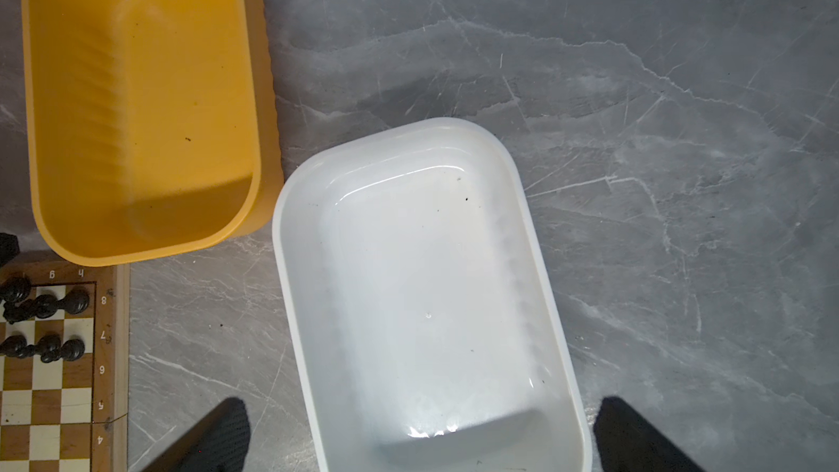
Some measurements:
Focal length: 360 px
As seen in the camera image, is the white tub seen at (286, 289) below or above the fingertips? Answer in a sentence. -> In the camera image, the white tub seen at (286, 289) is above the fingertips.
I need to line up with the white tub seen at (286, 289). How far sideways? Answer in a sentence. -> That's 82 mm to the left.
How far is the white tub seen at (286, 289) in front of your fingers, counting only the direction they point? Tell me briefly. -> 122 mm or so.
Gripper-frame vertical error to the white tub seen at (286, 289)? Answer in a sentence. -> The gripper should go 58 mm down.
